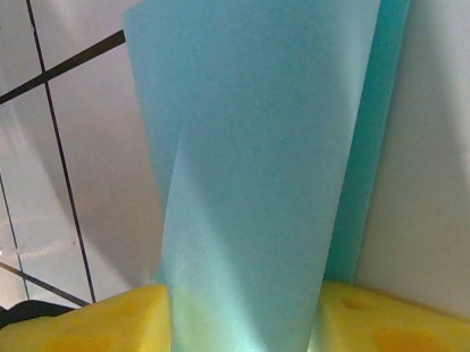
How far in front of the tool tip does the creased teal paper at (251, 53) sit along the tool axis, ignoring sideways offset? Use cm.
2

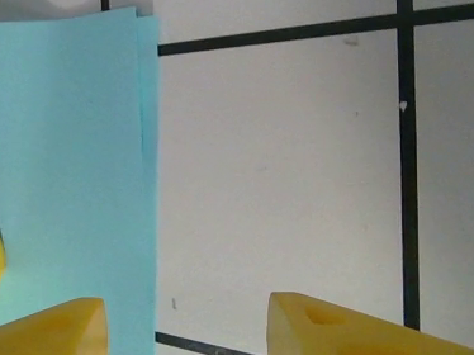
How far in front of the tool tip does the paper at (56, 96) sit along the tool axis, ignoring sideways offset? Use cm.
12

